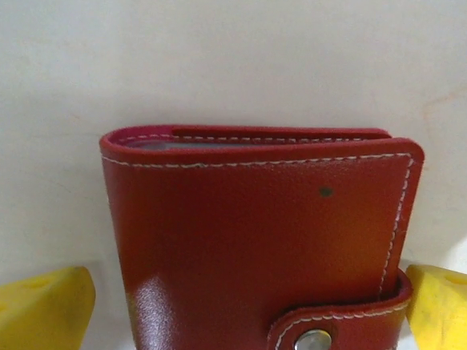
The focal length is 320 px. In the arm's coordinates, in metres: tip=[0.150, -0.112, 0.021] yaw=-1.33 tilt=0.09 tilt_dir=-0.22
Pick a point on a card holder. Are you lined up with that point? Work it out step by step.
Card holder: pixel (257, 238)
Going straight down, the gripper lands at: (246, 281)
Gap right in the image ≈ 0.002 m
Gap up in the image ≈ 0.024 m
Image right, in the arm's axes = (cos(yaw), sin(yaw)) = (cos(-1.33), sin(-1.33)) = (0.238, -0.971)
Image up, in the arm's axes = (-sin(yaw), cos(yaw)) = (0.971, 0.238)
Move = gap right · image right + gap up · image up = 0.002 · (0.238, -0.971) + 0.024 · (0.971, 0.238) = (0.024, 0.004) m
New position = tip + move = (0.150, -0.112) + (0.024, 0.004) = (0.174, -0.108) m
Length of the move = √(0.024² + 0.004²) = 0.024 m
Lined up (within 0.02 m)? 0.024 ≥ 0.02, so no
